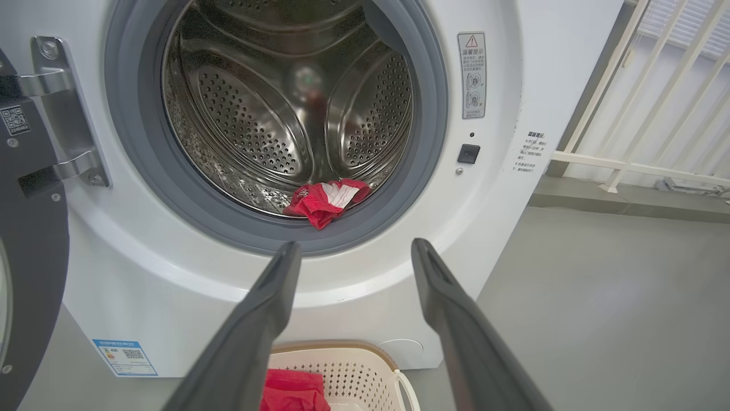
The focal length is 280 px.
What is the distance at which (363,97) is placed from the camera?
598mm

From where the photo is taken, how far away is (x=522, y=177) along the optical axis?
13.53 inches

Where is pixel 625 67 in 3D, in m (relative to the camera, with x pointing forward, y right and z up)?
(1.300, 1.266, 0.768)

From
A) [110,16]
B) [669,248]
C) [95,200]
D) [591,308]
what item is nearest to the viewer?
[110,16]

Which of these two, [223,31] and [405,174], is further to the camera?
[223,31]

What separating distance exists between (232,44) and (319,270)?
50.3 centimetres

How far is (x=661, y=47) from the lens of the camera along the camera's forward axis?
1.18 meters

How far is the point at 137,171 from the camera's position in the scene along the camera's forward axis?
11.53 inches

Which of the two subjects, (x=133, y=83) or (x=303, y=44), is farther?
(x=303, y=44)

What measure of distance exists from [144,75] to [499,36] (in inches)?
13.86

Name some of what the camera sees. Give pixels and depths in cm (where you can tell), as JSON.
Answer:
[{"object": "washing machine door", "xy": [28, 257]}, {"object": "drum", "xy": [256, 115], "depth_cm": 63.4}]

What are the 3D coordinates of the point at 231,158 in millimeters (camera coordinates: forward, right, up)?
(644, -323, 149)

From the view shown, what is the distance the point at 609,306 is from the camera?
2.919 feet

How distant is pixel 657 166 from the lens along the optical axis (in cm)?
154.8

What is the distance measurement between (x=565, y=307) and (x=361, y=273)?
0.78m

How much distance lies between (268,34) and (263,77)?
89 mm

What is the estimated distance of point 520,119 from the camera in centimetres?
30.0

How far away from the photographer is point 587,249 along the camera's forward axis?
3.805 feet
